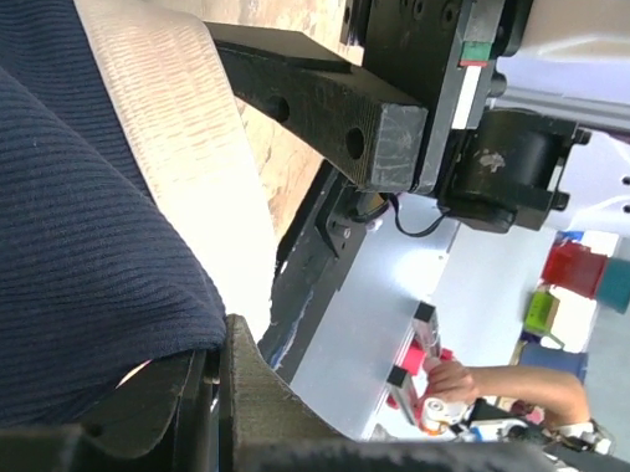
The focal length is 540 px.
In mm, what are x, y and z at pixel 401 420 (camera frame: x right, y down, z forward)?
(176, 385, 1152)

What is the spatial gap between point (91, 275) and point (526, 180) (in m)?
0.353

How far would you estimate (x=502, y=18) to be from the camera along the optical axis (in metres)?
0.119

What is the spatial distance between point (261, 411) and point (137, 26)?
125 millimetres

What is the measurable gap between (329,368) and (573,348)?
7.597ft

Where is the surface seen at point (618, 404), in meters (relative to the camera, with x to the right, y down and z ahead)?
(1.313, 0.738, 2.530)

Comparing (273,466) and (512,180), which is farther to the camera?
(512,180)

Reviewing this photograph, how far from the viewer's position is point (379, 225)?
557 millimetres

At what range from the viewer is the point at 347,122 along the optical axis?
0.437 feet

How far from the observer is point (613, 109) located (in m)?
0.698

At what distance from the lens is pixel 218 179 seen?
0.515 ft

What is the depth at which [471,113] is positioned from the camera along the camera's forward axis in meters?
0.129

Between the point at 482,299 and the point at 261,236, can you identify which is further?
the point at 482,299

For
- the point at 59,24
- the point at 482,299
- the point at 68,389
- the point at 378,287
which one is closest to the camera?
the point at 68,389

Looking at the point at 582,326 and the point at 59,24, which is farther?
the point at 582,326

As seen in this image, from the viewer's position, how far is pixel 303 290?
439mm

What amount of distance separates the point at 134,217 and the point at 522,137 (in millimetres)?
342

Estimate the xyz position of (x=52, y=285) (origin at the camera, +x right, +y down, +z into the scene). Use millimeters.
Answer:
(-56, 11, 109)

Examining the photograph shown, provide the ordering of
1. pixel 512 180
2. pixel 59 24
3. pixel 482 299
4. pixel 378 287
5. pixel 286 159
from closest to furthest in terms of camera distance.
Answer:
pixel 59 24 < pixel 286 159 < pixel 512 180 < pixel 378 287 < pixel 482 299

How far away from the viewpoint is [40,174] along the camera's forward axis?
0.365 feet

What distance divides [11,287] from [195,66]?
0.085 meters

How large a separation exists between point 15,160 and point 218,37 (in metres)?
0.077

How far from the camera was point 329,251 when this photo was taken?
0.460 metres
